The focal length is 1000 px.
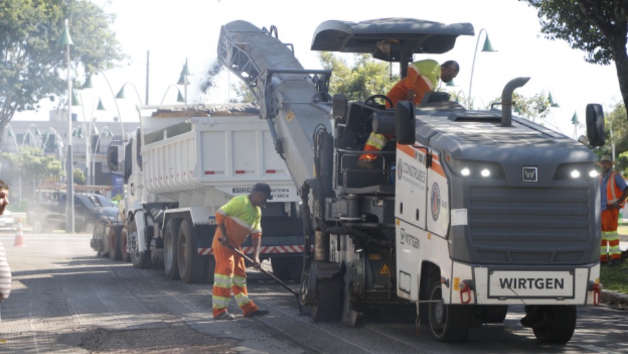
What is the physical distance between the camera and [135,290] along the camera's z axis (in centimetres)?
1497

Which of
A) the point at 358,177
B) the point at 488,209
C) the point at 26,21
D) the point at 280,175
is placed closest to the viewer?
the point at 488,209

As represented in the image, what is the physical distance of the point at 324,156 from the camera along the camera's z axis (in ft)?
36.6

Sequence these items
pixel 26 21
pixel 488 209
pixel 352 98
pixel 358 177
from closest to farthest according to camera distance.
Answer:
pixel 488 209, pixel 358 177, pixel 352 98, pixel 26 21

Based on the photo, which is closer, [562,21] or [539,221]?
[539,221]

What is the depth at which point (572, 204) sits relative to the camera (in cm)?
858

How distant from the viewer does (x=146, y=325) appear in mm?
10852

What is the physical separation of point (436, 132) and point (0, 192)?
4.03 metres

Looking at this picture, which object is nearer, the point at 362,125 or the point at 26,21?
the point at 362,125

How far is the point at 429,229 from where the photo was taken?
898 centimetres

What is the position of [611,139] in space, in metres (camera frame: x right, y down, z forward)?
(16.66, -2.11, 56.00)

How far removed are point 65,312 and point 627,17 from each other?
921 cm

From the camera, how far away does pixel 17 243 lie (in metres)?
28.1

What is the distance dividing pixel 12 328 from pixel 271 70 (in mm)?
4870

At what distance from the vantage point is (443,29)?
1083 centimetres

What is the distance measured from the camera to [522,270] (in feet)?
27.7

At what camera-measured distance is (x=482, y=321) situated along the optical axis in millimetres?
9719

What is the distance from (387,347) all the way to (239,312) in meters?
3.41

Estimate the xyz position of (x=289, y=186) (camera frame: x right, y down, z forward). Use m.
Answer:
(-0.39, 0.15, 15.82)

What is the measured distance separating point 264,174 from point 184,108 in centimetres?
403

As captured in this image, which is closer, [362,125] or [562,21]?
[362,125]

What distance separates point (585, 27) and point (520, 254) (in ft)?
34.1

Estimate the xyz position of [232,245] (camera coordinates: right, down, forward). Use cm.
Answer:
(-99, 83, 1210)
